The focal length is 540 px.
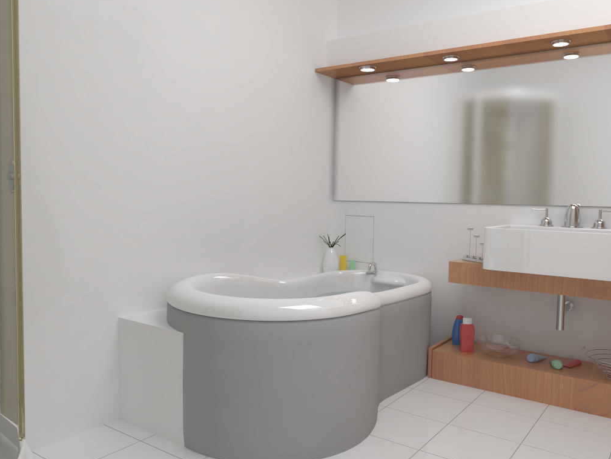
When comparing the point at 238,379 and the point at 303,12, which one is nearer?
the point at 238,379

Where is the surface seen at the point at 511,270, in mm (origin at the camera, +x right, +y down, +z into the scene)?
(1045, 209, 2723)

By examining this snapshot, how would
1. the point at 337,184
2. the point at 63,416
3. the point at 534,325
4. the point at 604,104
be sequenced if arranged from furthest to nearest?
the point at 337,184 → the point at 534,325 → the point at 604,104 → the point at 63,416

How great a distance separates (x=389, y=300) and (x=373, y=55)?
171 cm

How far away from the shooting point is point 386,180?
12.2 feet

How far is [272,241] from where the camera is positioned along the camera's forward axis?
343 cm

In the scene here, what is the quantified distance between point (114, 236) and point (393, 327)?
1496 mm

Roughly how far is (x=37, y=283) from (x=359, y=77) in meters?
2.53

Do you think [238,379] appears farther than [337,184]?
No

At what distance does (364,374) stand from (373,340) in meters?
0.16

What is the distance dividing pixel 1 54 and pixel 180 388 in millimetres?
1433

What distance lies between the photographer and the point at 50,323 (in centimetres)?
226

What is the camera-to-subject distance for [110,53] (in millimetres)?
2423

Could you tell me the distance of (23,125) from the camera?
213 cm

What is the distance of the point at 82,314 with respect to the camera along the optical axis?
2.38 metres

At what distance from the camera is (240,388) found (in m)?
2.13

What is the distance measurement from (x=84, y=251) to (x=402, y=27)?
2.38 meters

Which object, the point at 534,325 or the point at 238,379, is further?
the point at 534,325

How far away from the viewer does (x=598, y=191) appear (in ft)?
9.69

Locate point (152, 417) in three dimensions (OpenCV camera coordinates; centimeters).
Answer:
(-69, 84, 241)

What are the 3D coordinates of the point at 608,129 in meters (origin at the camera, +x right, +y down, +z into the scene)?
(1.65, -0.54, 2.91)

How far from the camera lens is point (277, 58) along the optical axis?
11.1ft

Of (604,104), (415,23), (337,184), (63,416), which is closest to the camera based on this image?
(63,416)
